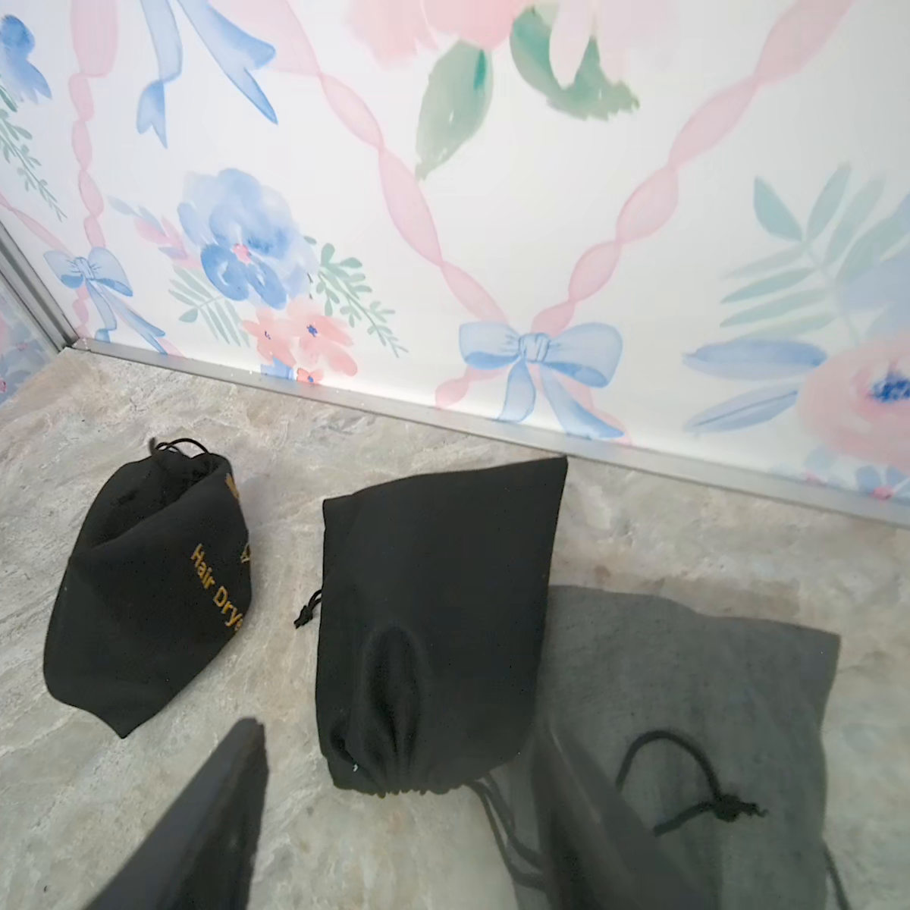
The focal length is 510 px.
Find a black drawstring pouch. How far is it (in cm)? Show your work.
Pixel: (151, 608)
Edge pixels: (73, 547), (237, 629)
Size in the image = √((237 − 73)² + (629 − 547)²) = 183 px
Physical size ≈ 13.1 cm
Distance = focal length × physical size / size in the image = 510 × 13.1 / 183 = 36.5 cm
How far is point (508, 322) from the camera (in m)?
0.418
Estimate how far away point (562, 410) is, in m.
0.454
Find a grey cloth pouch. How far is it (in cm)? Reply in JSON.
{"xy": [646, 665], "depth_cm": 29.8}
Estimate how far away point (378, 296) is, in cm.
45.3
